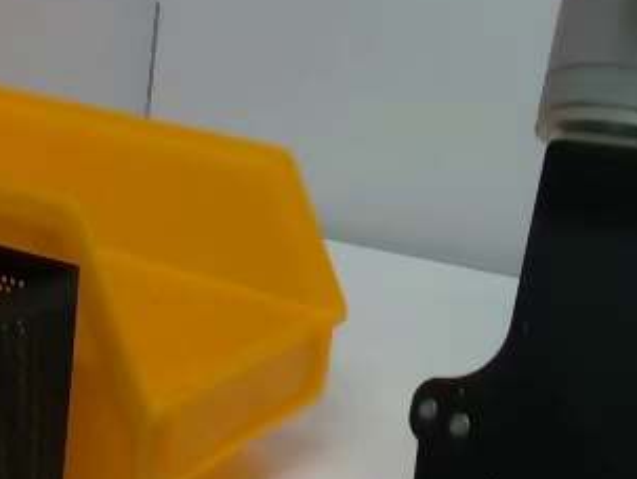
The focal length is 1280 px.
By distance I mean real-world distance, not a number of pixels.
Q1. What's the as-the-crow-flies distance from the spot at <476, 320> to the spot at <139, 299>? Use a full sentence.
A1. As the crow flies, the spot at <476, 320> to the spot at <139, 299> is 24.4 centimetres.

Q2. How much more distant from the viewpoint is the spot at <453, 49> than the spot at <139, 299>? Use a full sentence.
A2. How much farther the spot at <453, 49> is than the spot at <139, 299> from the camera: 28.2 centimetres.

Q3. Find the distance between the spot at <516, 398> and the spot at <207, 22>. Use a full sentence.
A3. The direct distance between the spot at <516, 398> and the spot at <207, 22> works out to 61.8 centimetres.

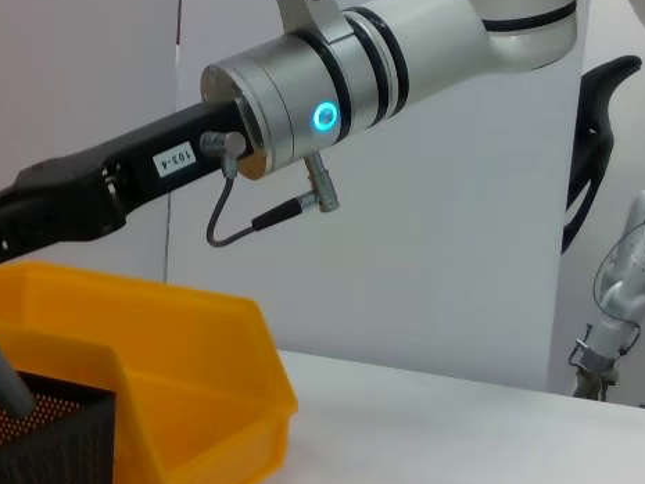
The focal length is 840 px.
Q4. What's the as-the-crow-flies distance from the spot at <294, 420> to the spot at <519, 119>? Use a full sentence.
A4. As the crow flies, the spot at <294, 420> to the spot at <519, 119> is 35.6 centimetres.

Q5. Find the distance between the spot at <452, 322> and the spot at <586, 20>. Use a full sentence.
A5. The direct distance between the spot at <452, 322> and the spot at <586, 20> works out to 31.1 centimetres.

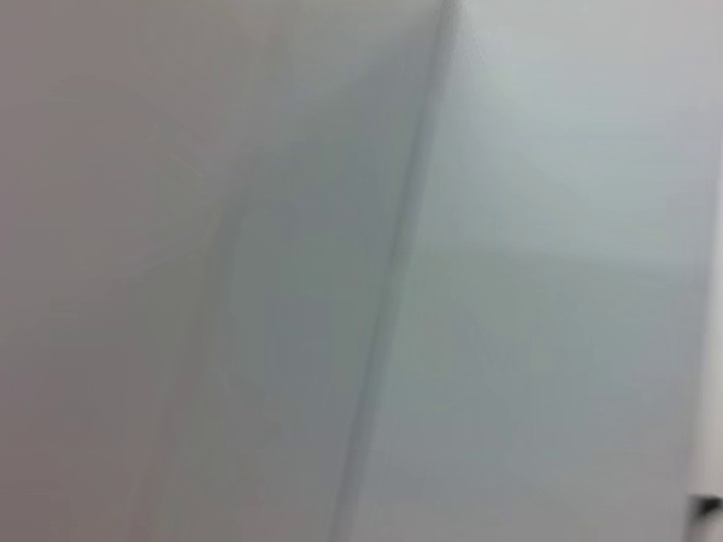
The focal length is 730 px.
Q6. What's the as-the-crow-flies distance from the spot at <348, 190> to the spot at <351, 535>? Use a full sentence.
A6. As the crow flies, the spot at <348, 190> to the spot at <351, 535> is 42.9 centimetres.

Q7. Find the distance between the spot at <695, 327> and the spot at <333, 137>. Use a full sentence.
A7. The direct distance between the spot at <695, 327> and the spot at <333, 137> works out to 47.5 centimetres.

